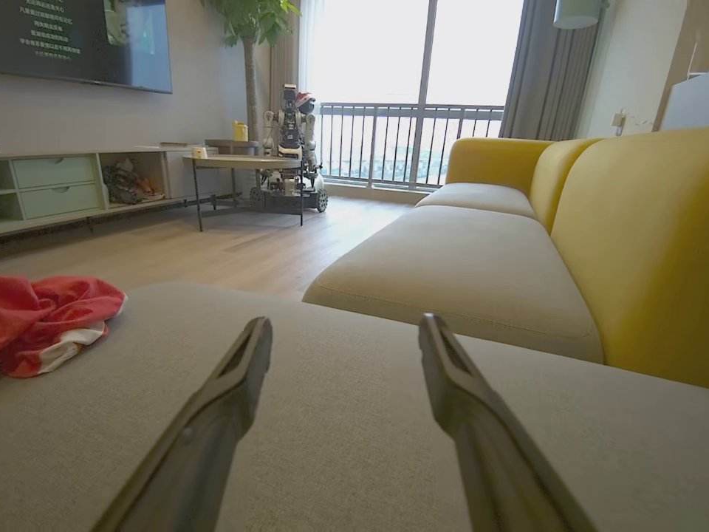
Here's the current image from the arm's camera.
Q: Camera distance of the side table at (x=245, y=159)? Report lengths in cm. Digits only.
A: 239.5
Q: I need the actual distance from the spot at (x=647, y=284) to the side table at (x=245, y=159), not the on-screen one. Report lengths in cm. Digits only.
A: 227.9
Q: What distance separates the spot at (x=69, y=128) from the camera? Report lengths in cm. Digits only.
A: 223.0
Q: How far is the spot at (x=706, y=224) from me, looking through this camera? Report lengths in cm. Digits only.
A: 49.4
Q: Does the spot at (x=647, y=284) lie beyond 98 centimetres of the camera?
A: no
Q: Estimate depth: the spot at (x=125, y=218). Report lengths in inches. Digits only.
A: 106.4
